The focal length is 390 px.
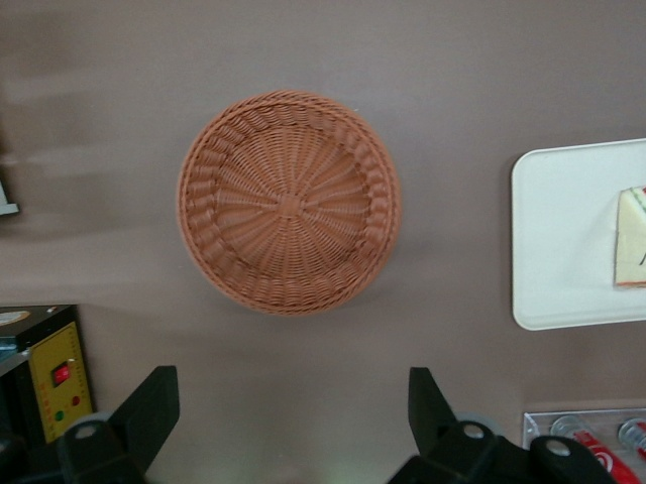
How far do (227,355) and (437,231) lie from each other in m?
0.375

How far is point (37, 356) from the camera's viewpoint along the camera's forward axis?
51.7 centimetres

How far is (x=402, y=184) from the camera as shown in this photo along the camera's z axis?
0.554m

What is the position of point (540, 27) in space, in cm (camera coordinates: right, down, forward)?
(28.0, -28.7, 50.8)

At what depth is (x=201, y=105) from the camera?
21.15 inches

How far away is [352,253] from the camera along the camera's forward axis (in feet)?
1.819

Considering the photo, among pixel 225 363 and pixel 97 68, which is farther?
pixel 225 363

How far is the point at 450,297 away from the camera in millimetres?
588

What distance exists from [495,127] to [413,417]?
49.9cm

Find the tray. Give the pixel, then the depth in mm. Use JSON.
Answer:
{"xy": [565, 242], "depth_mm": 564}

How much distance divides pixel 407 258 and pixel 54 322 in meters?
0.514

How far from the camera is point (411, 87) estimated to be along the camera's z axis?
52.7 centimetres

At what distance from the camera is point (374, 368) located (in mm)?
615

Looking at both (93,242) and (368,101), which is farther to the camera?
(93,242)

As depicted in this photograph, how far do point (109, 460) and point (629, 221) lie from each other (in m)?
0.676

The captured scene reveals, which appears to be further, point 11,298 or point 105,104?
point 11,298

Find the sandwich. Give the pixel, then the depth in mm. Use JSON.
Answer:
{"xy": [630, 237], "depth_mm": 560}

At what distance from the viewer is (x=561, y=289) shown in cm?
58.0

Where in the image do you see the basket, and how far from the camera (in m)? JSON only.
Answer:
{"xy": [231, 162], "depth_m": 0.539}

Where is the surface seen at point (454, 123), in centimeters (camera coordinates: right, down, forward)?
(17.7, -17.0, 53.5)
